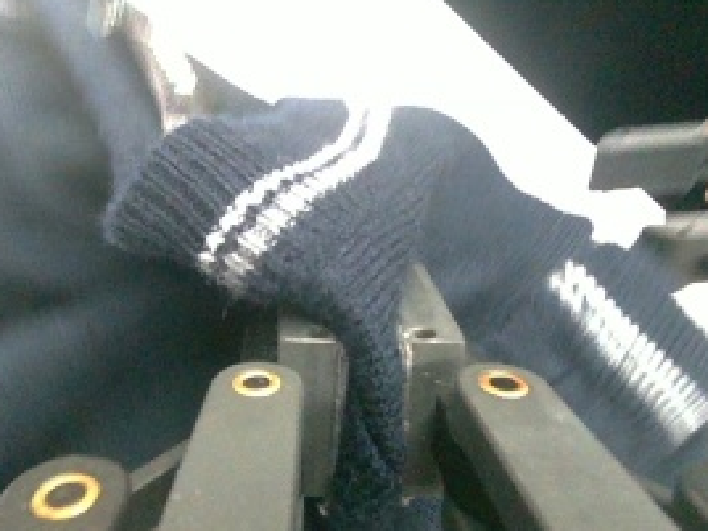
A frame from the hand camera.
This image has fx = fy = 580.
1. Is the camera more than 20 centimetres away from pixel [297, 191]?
No.
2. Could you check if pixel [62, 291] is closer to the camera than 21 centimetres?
Yes.
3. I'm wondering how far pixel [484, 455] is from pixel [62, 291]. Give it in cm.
About 12 centimetres.
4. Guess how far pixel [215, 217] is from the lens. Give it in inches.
About 4 inches.
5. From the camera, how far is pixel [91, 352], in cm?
About 14 centimetres.
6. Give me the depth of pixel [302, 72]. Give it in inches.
About 13 inches.
